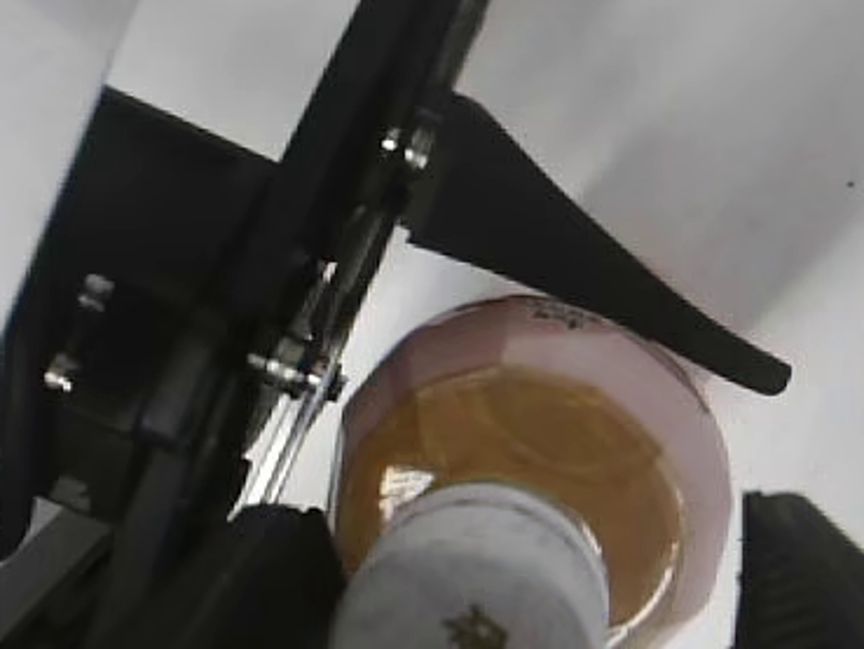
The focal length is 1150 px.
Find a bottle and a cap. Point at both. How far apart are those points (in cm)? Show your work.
Bottle: pixel (530, 509), depth ≈ 13.3 cm
Cap: pixel (471, 622), depth ≈ 12.1 cm
Difference across the image ≈ 1.2 cm
Depth difference = 13.3 - 12.1 = 1.2 cm
Total distance = √(difference across the image² + depth difference²) = √(1.2² + 1.2²) = 1.7 cm
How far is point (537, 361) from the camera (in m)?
0.17
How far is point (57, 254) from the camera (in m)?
0.16
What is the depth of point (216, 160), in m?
0.17
